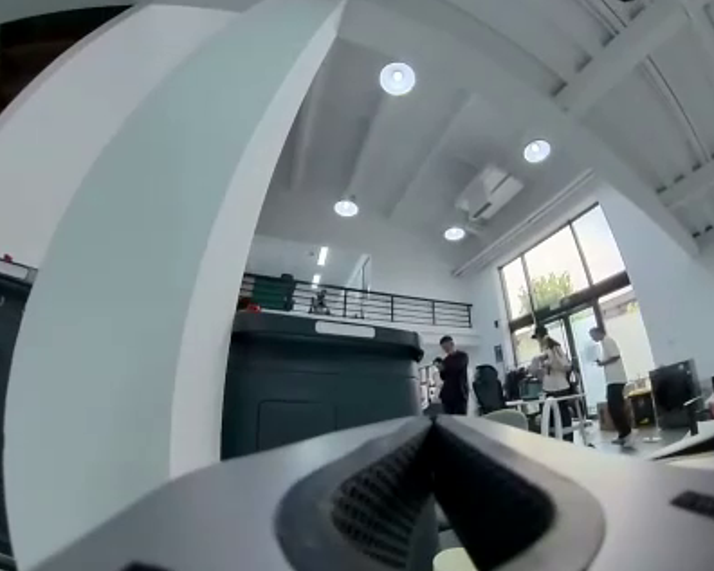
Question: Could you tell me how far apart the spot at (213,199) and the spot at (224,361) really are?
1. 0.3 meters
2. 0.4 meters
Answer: 1

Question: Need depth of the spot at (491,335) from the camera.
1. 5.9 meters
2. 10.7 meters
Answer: 1

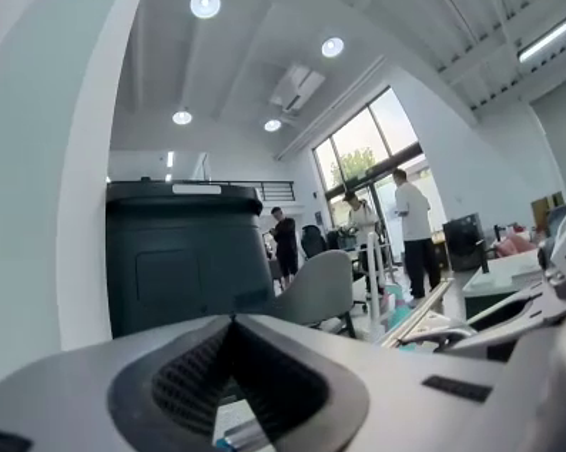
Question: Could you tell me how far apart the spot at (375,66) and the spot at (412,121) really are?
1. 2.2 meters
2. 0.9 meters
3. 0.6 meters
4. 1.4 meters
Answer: 4

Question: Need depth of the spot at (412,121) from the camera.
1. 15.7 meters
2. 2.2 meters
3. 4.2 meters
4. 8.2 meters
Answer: 3

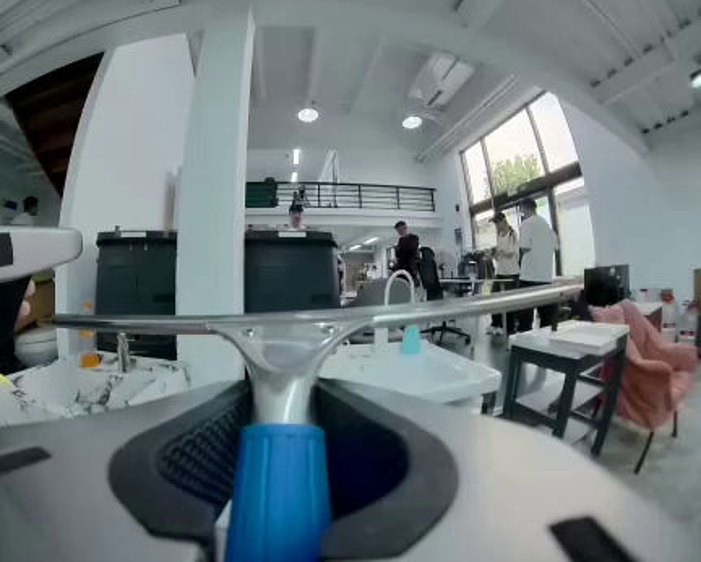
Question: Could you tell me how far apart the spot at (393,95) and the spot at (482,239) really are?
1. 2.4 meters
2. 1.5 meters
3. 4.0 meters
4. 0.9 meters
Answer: 3

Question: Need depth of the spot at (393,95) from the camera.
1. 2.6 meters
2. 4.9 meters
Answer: 2

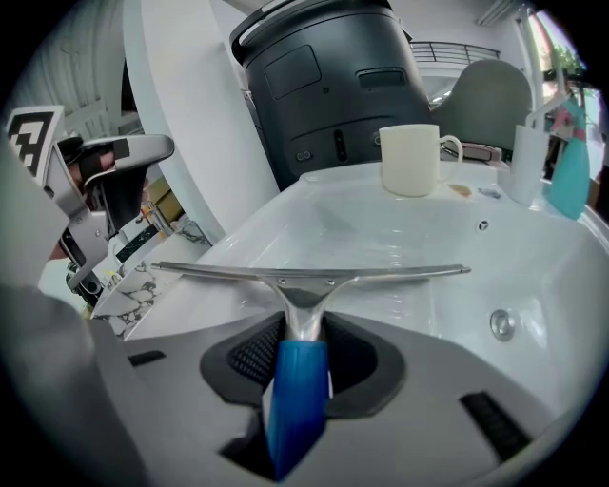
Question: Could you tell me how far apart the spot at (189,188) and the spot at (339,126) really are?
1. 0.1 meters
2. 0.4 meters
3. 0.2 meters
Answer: 2

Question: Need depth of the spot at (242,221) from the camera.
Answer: 0.4 meters

